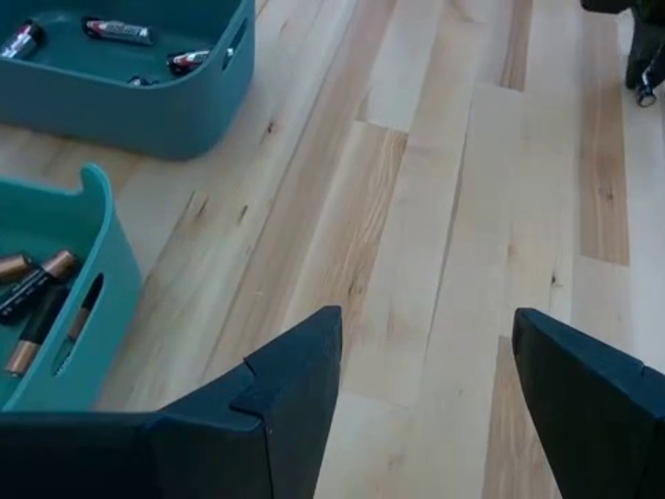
[request] how far to strafe and how far to raise or lower to aim at the darker teal bin at column 61, row 94
(in cm)
[reply] Left 20.1 cm; up 5.5 cm
[request] How far forward must the end effector still travel before its fingertips draw level with the darker teal bin at column 61, row 94? (in cm)
[reply] 17.6 cm
[request] What's the forward offset of the copper-topped battery at column 13, row 307 from the fingertips along the tool axis? (in cm)
[reply] 11.8 cm
